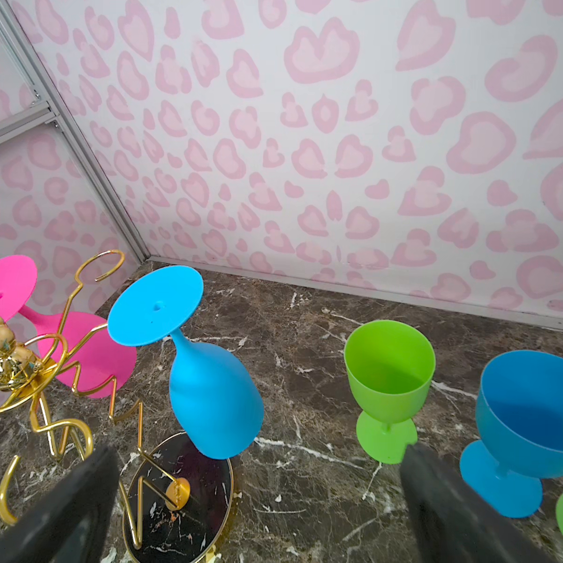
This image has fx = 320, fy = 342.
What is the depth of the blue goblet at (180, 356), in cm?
28.2
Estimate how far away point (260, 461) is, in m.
0.435
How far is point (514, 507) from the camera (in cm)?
33.2
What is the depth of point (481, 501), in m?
0.067
